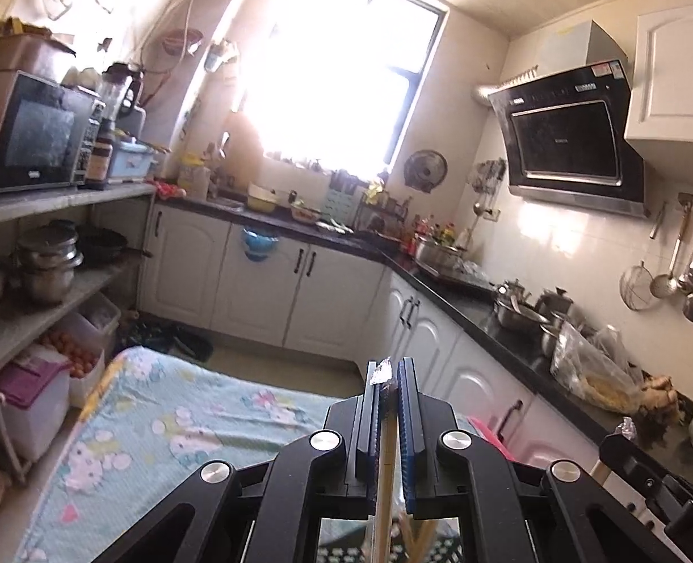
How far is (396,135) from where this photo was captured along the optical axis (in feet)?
7.49

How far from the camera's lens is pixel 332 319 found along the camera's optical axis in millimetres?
1869

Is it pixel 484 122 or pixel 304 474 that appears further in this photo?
pixel 484 122

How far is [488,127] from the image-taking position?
7.195 ft

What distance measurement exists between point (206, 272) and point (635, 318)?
1883mm

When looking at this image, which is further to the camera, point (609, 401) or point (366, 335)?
point (366, 335)

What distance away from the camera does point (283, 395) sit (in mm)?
654

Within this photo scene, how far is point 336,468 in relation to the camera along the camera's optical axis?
0.236 ft

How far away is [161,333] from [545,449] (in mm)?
1755

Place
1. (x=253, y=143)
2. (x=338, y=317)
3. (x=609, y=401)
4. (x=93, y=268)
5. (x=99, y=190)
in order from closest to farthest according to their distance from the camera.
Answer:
(x=609, y=401), (x=99, y=190), (x=93, y=268), (x=338, y=317), (x=253, y=143)

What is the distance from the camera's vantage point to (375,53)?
211.7cm

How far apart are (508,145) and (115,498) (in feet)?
6.65

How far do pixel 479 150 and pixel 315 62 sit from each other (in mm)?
1317

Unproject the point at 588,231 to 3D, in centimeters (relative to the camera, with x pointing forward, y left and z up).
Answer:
(121.4, -101.4, 22.1)

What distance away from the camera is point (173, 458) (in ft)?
1.33

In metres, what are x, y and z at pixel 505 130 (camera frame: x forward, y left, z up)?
(1.598, -0.821, 0.814)

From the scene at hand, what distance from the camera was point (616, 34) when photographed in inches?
39.35
